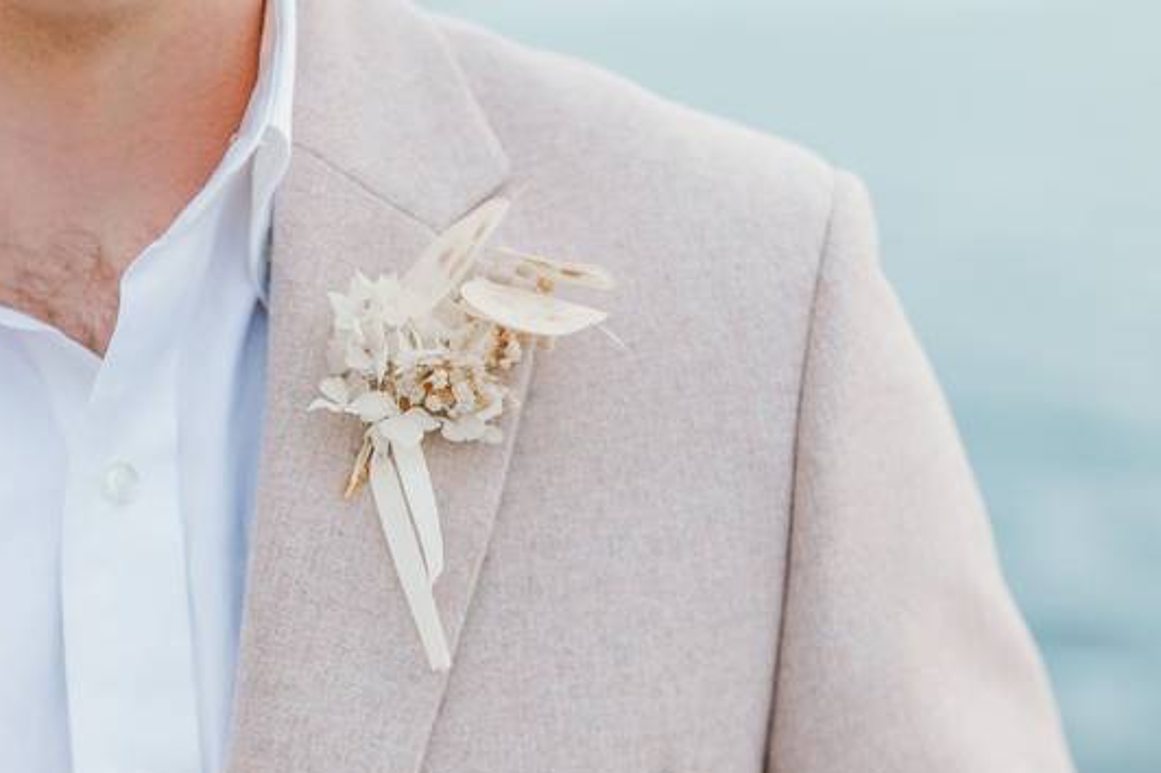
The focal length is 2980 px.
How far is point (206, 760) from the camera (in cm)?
93.1
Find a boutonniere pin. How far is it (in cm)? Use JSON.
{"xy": [439, 378], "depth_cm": 89.6}
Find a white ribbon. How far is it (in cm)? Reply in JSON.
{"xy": [413, 542], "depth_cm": 90.1}
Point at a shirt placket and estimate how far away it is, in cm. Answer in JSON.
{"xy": [136, 765], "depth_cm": 92.7}
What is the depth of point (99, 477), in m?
0.926
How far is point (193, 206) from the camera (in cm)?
92.8
